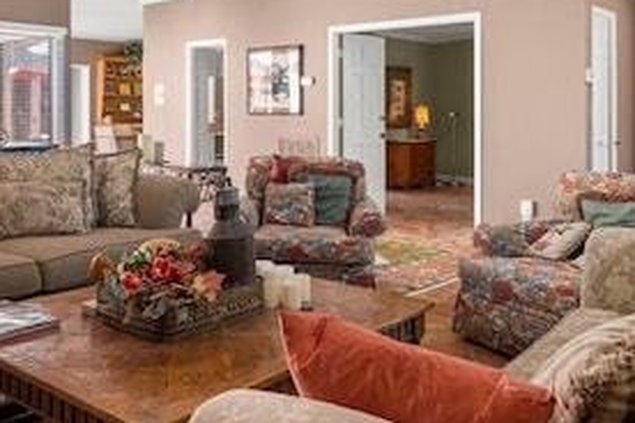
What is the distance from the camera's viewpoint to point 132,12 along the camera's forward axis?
385 inches

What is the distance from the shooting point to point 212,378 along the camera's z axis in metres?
2.04

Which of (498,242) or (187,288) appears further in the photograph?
(498,242)

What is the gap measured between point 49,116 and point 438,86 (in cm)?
718

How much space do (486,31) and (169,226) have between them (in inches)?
134

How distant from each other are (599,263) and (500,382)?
1.87 metres

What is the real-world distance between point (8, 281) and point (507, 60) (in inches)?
175

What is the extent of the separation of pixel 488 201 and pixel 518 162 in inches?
16.9

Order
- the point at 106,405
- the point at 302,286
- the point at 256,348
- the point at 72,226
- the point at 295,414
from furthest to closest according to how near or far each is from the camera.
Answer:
the point at 72,226 → the point at 302,286 → the point at 256,348 → the point at 106,405 → the point at 295,414

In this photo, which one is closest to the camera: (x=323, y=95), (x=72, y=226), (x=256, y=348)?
(x=256, y=348)

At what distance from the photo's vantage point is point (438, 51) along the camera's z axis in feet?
38.7

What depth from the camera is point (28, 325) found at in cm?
233

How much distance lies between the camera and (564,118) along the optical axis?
5790mm

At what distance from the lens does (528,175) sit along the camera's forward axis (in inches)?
238

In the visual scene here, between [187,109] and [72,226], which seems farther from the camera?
[187,109]

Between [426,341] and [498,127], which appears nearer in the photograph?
[426,341]

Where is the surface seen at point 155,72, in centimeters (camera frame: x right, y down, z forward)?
(-206, -175, 853)

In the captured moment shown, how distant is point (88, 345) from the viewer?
225 cm

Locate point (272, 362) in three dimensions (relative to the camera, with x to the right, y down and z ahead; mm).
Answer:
(-146, 439, 2184)

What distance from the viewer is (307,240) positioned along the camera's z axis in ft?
13.8

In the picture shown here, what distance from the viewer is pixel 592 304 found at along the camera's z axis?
2797 mm

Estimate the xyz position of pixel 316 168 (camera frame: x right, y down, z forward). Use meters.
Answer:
(-0.02, -0.29, 4.67)

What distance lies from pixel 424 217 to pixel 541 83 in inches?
100.0
